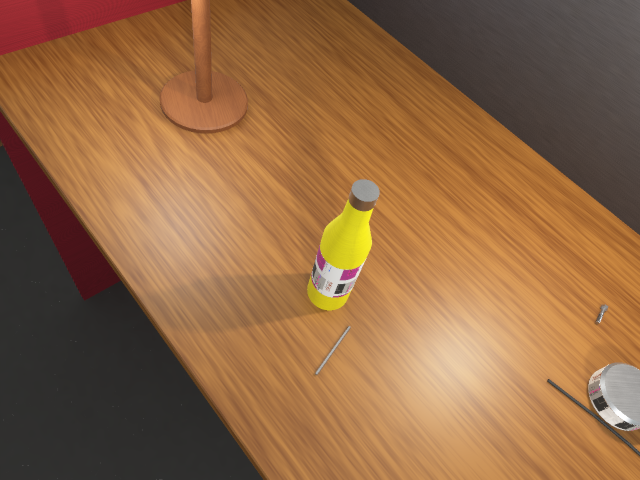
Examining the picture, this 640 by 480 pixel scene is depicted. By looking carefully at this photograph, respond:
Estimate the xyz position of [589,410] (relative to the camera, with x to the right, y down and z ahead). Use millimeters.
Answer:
(364, 230, 676)

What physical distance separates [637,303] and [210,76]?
0.779 metres

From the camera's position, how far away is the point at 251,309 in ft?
2.239

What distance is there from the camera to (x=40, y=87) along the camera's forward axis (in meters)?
0.841

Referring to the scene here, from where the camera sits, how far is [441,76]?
1.034 m

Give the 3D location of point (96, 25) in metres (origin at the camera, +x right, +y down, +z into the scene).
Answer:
(-0.422, -0.405, 0.945)

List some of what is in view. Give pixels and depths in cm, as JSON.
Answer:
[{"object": "bottle", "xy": [343, 249], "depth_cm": 57.8}]

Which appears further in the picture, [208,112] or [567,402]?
[208,112]

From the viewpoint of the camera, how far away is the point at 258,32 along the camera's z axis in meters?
1.017

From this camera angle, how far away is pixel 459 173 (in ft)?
2.914

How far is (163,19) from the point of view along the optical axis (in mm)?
991

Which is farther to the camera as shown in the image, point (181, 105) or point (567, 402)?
point (181, 105)

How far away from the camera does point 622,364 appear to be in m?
0.688

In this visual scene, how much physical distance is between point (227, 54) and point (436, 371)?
694mm

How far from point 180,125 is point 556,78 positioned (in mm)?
641

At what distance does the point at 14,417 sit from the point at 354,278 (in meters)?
1.213

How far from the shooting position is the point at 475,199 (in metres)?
0.860

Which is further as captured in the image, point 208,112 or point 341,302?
point 208,112
